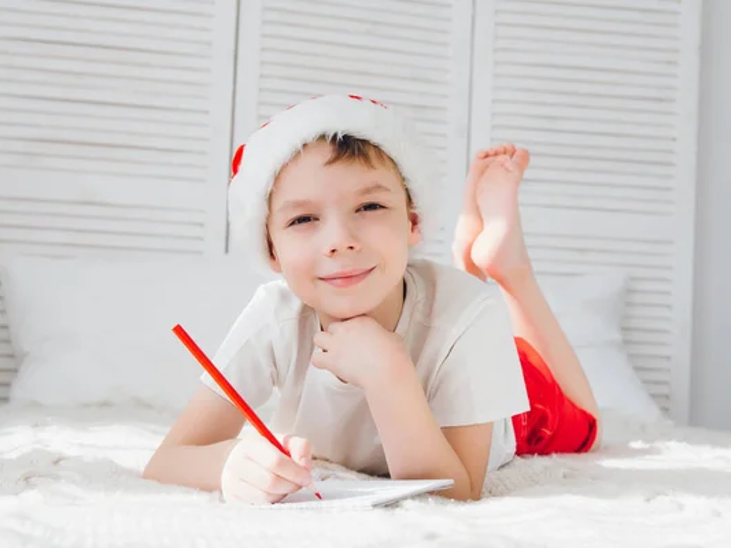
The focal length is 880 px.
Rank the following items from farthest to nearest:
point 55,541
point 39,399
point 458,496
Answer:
point 39,399, point 458,496, point 55,541

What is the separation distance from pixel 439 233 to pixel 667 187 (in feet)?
2.29

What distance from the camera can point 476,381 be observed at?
105 centimetres

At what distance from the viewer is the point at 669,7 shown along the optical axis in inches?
103

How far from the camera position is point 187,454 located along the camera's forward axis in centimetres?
102

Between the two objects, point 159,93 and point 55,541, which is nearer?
point 55,541

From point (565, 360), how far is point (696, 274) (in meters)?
1.25

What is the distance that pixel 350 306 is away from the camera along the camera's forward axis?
102 cm

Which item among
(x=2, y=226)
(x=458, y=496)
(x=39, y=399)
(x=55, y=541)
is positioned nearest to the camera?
(x=55, y=541)

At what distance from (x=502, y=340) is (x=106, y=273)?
4.17ft

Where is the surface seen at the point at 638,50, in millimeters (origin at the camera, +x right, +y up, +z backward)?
(809, 665, -2604)

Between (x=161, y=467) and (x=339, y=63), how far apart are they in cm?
164

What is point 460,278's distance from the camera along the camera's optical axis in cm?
117

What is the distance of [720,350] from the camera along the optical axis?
8.70 feet

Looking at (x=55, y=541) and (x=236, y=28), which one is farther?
(x=236, y=28)

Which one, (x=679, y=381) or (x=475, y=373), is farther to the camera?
(x=679, y=381)

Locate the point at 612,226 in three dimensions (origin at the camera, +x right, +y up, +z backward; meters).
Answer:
(0.72, 0.14, -2.56)

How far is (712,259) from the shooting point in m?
2.66

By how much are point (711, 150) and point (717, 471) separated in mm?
1697

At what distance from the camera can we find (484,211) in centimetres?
166

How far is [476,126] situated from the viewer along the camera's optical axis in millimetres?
2519

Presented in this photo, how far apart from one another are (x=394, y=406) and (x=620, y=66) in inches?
76.3

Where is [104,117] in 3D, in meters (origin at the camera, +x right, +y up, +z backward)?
(-0.69, 0.41, -2.34)
